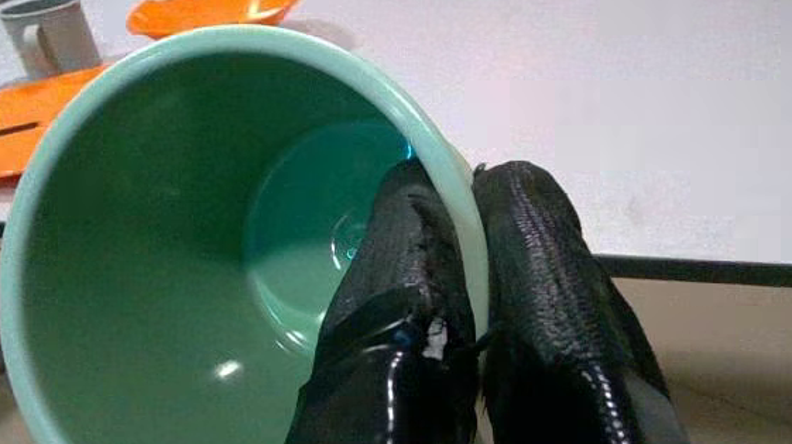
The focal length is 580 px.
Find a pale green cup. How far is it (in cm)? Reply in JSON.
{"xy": [185, 229], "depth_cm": 12.4}
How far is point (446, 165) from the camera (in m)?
0.077
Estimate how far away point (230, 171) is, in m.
0.129
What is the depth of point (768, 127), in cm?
37.8
